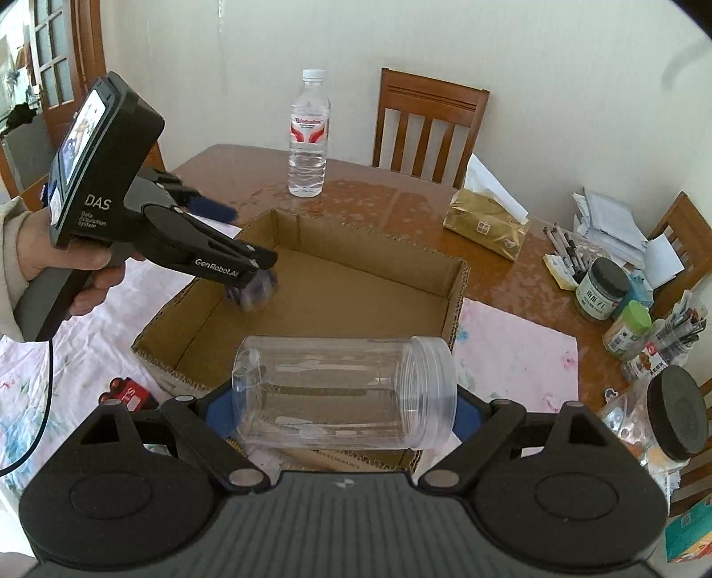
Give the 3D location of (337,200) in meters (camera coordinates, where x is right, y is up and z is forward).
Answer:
(-0.016, 0.179, 0.544)

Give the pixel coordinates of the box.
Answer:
[454, 285]

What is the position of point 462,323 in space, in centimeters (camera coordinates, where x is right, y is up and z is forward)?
(13.9, -2.1, 38.2)

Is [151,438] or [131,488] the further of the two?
[151,438]

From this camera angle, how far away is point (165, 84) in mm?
1217

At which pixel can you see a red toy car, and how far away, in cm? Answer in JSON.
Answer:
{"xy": [129, 394], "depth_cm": 26.2}

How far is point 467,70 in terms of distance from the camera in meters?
0.873

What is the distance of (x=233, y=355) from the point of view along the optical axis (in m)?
0.318

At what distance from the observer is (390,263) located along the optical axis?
390mm

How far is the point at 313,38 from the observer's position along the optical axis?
0.935 m

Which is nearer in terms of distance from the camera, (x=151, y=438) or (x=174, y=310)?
(x=151, y=438)

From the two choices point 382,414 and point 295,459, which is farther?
point 295,459

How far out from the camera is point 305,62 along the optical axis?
1.019 metres

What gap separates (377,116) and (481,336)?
99.4cm

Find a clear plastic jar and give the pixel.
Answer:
[343, 391]

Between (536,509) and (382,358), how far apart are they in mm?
79

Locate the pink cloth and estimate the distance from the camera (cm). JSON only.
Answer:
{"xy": [512, 356], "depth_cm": 35.5}

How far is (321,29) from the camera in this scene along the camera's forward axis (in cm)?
90.2

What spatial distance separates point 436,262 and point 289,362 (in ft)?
0.942

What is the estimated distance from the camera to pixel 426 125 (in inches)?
40.81

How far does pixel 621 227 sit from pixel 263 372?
4.055ft
